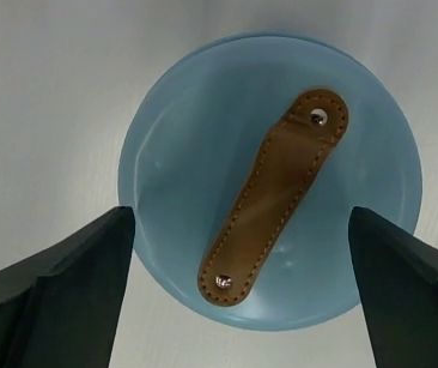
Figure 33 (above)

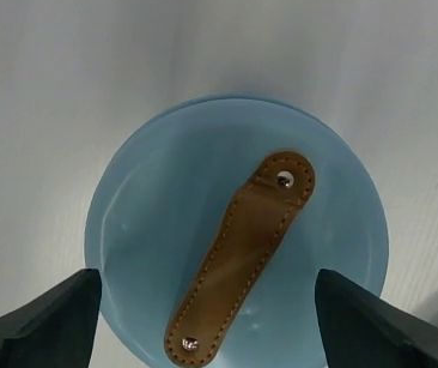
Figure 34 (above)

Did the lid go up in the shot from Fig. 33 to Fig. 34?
no
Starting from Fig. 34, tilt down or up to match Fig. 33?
down
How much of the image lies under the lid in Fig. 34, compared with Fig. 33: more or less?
less
